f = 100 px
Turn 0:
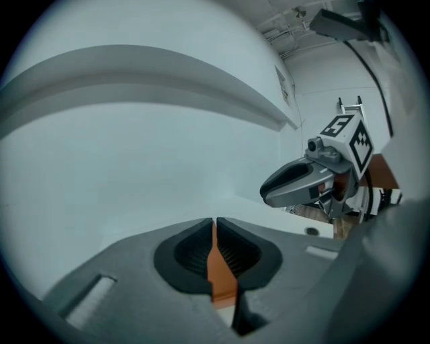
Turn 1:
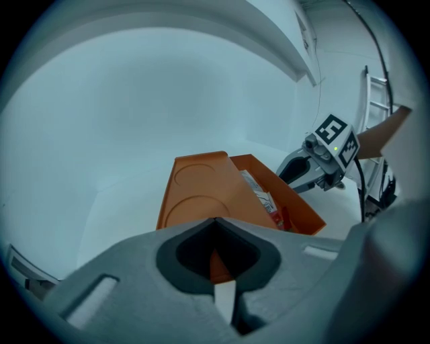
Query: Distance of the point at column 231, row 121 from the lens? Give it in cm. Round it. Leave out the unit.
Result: 49
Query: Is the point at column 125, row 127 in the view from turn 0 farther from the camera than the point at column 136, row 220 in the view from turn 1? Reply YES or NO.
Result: YES
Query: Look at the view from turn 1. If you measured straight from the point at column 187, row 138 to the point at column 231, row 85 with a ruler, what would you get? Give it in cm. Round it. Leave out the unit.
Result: 34
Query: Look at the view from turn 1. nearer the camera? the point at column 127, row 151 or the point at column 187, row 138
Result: point at column 127, row 151
